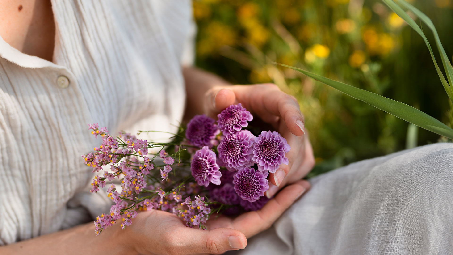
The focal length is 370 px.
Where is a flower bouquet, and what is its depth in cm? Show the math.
Position in the image: (193, 174)
Endpoints: (91, 183), (289, 150)
Span in pixels = √((289 - 91)² + (183 - 150)²) = 201 px
Physical span ≈ 19.0 cm
Distance = focal length × physical span / span in pixels = 370 × 19.0 / 201 = 35.0 cm
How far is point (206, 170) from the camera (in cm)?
33.9
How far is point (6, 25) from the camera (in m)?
0.395
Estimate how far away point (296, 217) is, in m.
0.399
